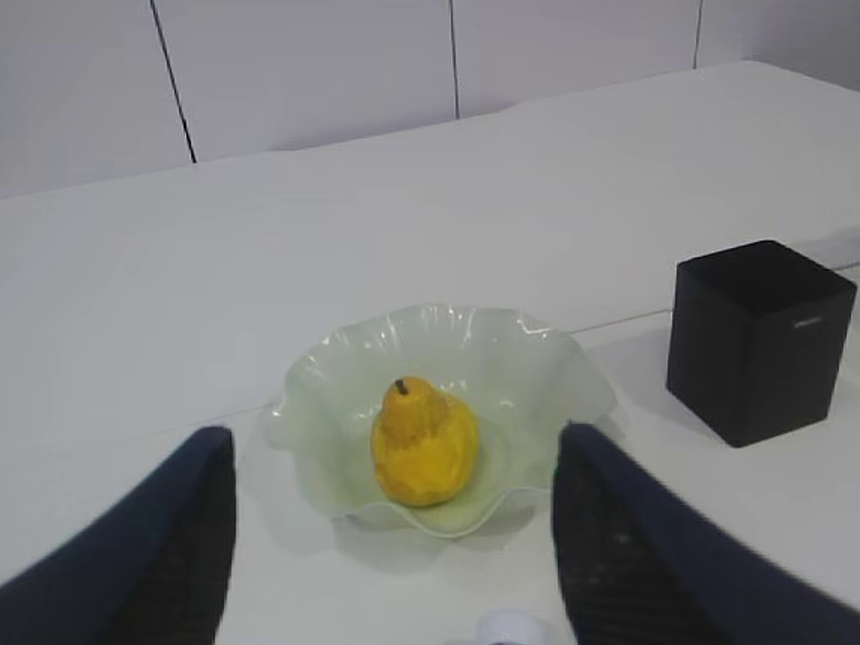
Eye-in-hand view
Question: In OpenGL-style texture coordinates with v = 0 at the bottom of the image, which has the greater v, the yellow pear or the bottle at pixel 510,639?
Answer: the yellow pear

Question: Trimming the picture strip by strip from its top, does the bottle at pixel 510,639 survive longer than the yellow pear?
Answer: yes

